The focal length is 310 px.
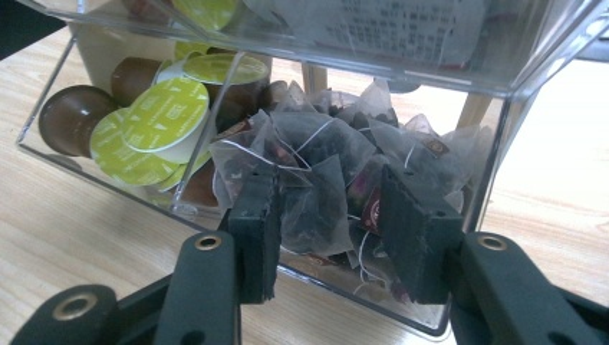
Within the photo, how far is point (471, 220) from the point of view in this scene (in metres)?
0.117

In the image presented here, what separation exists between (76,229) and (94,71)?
0.123 m

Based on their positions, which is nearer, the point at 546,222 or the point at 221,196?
the point at 221,196

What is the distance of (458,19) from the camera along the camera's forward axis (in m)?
0.088

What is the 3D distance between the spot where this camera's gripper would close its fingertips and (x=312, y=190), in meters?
0.036

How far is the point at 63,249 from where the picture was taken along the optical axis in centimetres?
23.4

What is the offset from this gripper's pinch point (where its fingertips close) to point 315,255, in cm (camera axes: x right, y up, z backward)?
(-0.4, -3.0, -2.6)

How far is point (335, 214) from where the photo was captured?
0.143m

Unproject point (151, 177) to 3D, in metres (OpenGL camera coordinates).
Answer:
(-0.092, -0.003, -0.188)

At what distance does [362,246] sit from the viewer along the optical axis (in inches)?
5.39

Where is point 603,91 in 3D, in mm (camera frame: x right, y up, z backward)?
(278, 75, -288)

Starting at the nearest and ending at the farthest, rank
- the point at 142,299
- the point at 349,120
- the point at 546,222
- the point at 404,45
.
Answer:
the point at 142,299
the point at 404,45
the point at 349,120
the point at 546,222

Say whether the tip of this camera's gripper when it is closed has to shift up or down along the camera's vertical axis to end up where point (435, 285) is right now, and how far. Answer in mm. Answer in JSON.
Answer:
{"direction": "down", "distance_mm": 21}

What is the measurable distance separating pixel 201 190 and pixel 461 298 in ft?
0.471

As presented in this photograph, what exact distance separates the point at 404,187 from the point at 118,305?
0.073 m

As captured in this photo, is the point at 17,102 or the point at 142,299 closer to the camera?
the point at 142,299

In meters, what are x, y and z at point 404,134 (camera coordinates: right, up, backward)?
(0.050, 0.019, -0.157)

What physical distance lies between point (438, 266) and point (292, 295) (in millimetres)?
140

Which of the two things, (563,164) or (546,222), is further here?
(563,164)

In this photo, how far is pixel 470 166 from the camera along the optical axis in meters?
0.138

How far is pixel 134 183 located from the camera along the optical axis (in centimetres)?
18.4

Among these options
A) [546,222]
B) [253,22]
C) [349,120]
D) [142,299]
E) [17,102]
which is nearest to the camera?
[142,299]

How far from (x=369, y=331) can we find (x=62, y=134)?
226 millimetres

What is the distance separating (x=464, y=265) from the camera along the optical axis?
67 millimetres

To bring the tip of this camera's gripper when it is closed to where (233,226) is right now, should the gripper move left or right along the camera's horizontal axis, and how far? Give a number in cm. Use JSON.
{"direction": "left", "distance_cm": 2.5}

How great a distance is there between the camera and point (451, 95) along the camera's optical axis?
0.994 feet

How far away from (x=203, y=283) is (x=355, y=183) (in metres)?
0.102
